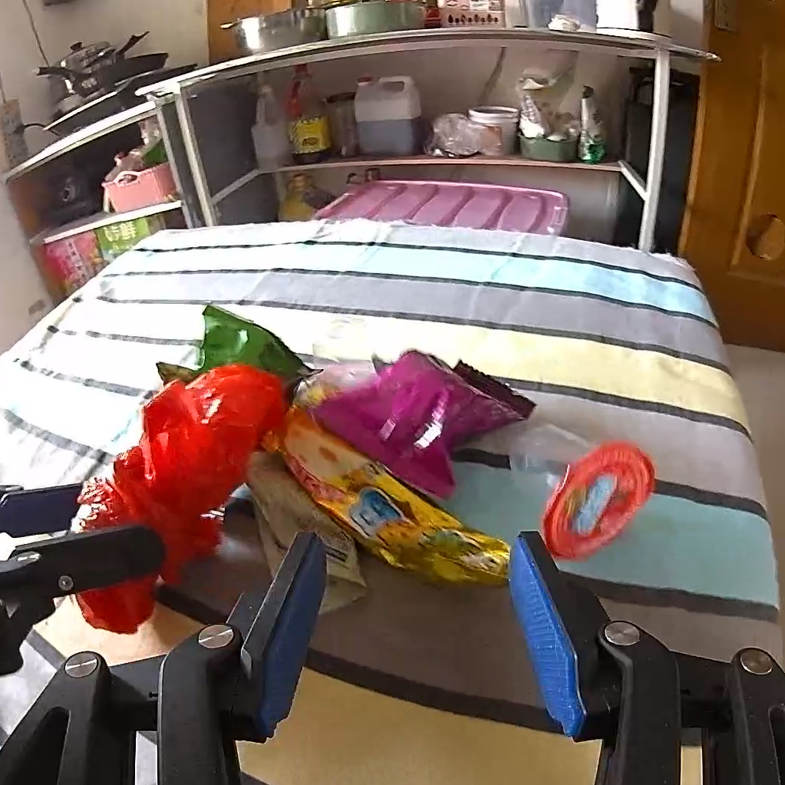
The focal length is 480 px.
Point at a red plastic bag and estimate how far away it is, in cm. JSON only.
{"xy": [206, 426], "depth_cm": 14.4}
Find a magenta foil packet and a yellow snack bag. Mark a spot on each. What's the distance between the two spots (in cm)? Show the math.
Magenta foil packet: at (418, 412), depth ~ 17.4 cm
Yellow snack bag: at (367, 502), depth ~ 16.1 cm
Difference in the image plane ~ 3.6 cm
Depth difference = 17.4 - 16.1 = 1.3 cm
Straight-line distance = sqrt(difference in the image plane**2 + depth difference**2) = sqrt(3.6**2 + 1.3**2) = 3.8 cm
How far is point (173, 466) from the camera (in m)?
0.140
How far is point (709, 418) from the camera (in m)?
0.206
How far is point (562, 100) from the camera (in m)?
0.884
